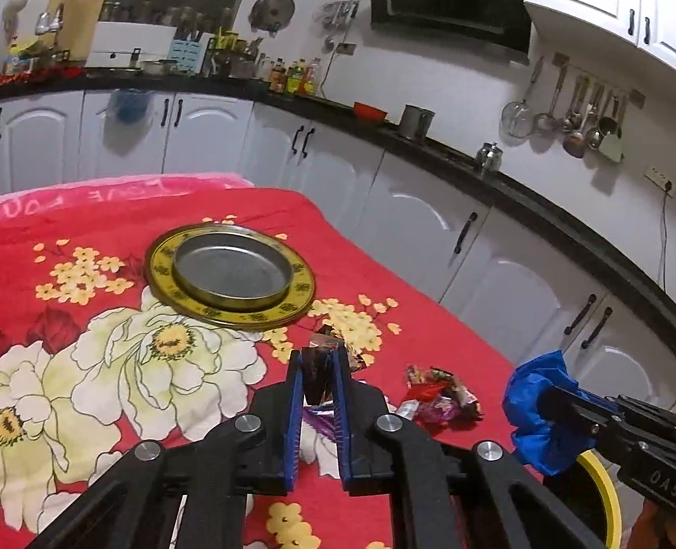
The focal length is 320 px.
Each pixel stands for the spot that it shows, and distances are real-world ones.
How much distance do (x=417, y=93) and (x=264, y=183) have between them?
0.89m

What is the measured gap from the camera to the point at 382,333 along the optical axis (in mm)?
362

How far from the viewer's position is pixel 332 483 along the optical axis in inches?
7.66

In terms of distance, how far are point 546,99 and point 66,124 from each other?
1955mm

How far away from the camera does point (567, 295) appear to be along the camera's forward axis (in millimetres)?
675

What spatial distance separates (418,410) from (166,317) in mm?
236

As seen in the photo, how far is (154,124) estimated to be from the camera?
3.696 ft

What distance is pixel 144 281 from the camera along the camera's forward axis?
28.3 centimetres

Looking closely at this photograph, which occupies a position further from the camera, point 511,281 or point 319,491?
point 511,281

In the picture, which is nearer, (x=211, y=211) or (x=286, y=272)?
(x=286, y=272)

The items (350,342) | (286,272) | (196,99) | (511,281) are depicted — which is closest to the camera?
(350,342)

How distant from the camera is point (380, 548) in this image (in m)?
0.16

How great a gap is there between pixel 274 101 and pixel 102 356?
4.671ft

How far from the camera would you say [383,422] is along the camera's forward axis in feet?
0.26

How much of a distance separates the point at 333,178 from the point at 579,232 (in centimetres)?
100.9

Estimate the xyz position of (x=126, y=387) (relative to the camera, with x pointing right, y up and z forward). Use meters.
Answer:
(-0.149, -0.080, 0.184)

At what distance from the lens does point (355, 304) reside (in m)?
0.39

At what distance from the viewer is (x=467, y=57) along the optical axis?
1193 mm

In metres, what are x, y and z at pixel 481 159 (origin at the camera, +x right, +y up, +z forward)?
(0.579, 0.460, 1.145)

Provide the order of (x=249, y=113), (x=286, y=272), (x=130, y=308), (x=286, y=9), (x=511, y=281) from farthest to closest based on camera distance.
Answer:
(x=286, y=9), (x=249, y=113), (x=511, y=281), (x=286, y=272), (x=130, y=308)

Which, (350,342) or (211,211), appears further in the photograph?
(211,211)

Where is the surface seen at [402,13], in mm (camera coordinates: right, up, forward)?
(359, 1348, 1244)

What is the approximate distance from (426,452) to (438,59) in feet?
5.66
